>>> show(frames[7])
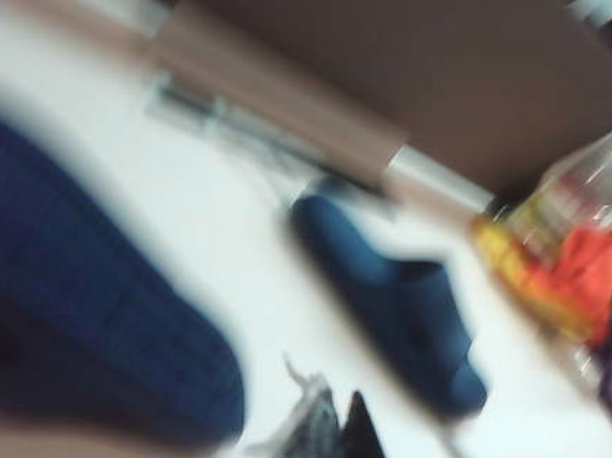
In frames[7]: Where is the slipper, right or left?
Left.
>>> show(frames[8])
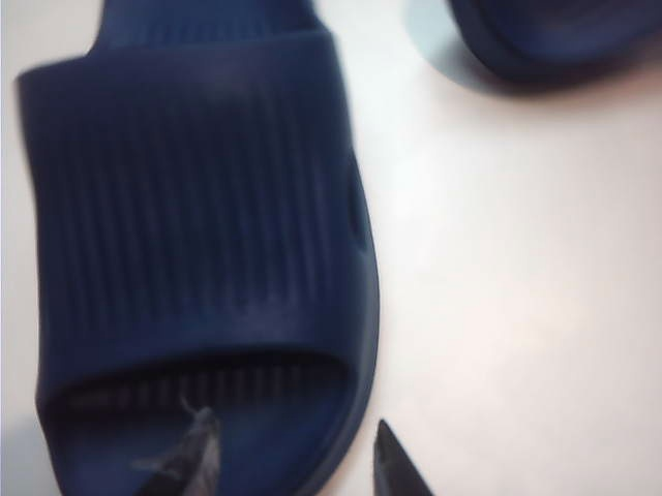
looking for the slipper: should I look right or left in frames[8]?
Right.
